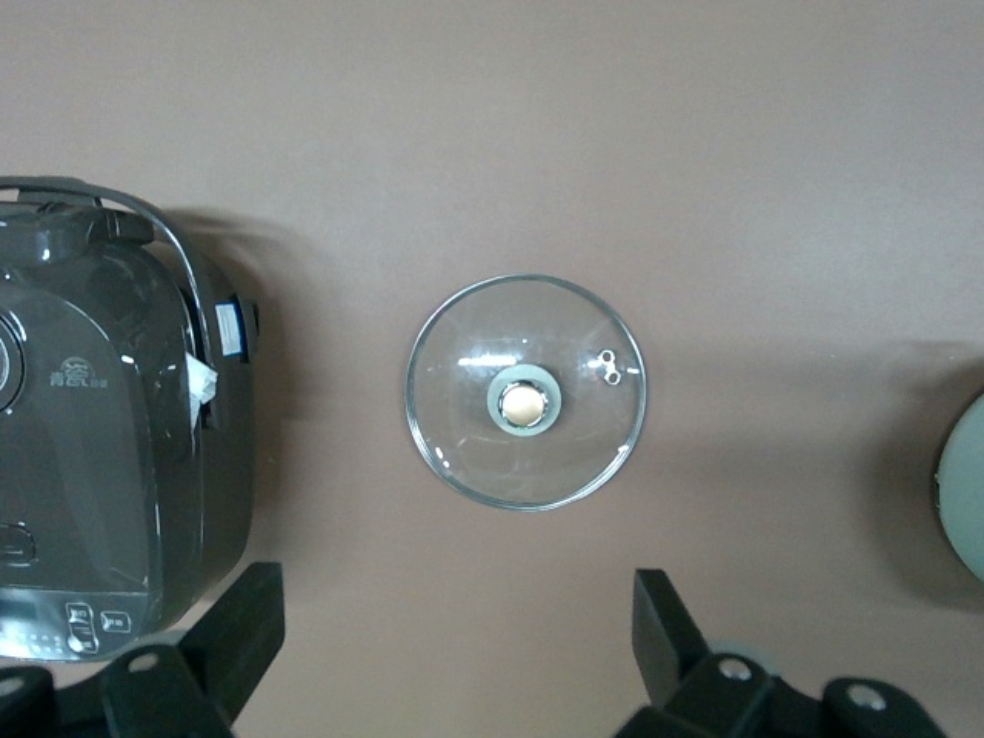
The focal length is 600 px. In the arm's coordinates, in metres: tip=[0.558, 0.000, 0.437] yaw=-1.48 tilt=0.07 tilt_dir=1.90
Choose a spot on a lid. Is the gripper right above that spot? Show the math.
Lid: at (528, 375)
Where the gripper would land: (514, 399)
Error right in the picture ≈ 0.012 m
Error up in the picture ≈ 0.020 m
Picture right, in the arm's axes = (cos(yaw), sin(yaw)) = (cos(-1.48), sin(-1.48)) = (0.091, -0.996)
Picture up, in the arm's axes = (-sin(yaw), cos(yaw)) = (0.996, 0.091)
Move = error right * picture right + error up * picture up = 0.012 * (0.091, -0.996) + 0.020 * (0.996, 0.091) = (0.021, -0.010) m
New position = tip + move = (0.558, 0.000) + (0.021, -0.010) = (0.579, -0.010) m
Distance to move = sqrt(0.021^2 + (-0.010)^2) = 0.023 m
Lined up (within 0.02 m)? 0.023 >= 0.02, so no
